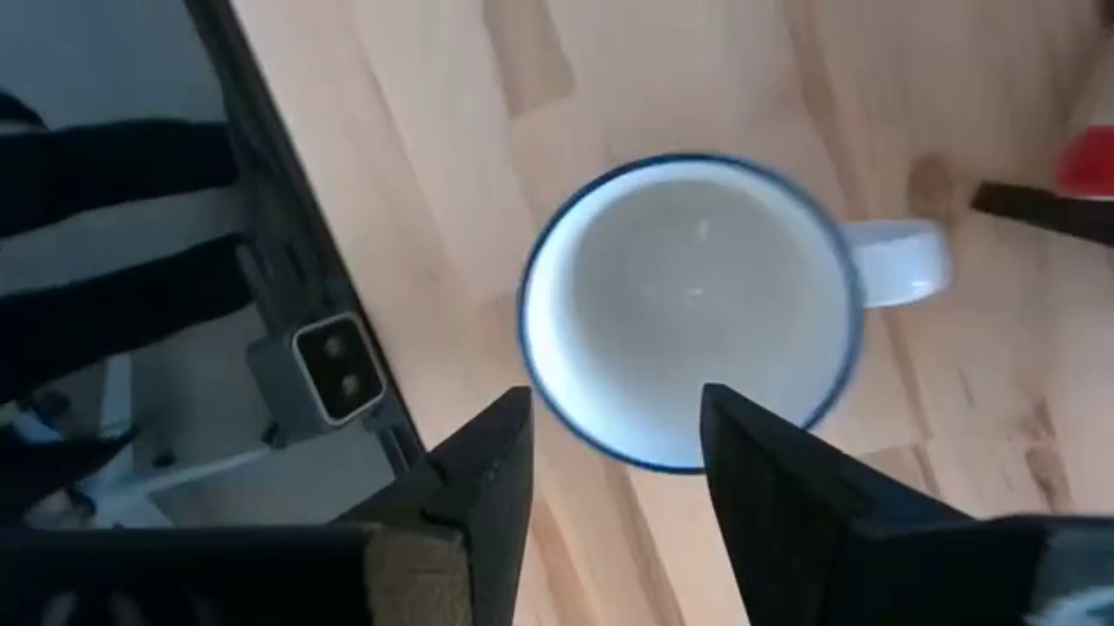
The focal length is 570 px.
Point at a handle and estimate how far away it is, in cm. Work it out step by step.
Location: (899, 246)
Opposite edges: (892, 222), (908, 302)
Apparent size = √((908 - 892)² + (302 - 222)²) = 82 px
True size ≈ 2.1 cm
Depth = focal length × true size / apparent size = 570 × 2.1 / 82 = 14.6 cm
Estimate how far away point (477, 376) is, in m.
0.27
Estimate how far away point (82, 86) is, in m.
1.28
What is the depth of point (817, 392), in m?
0.14
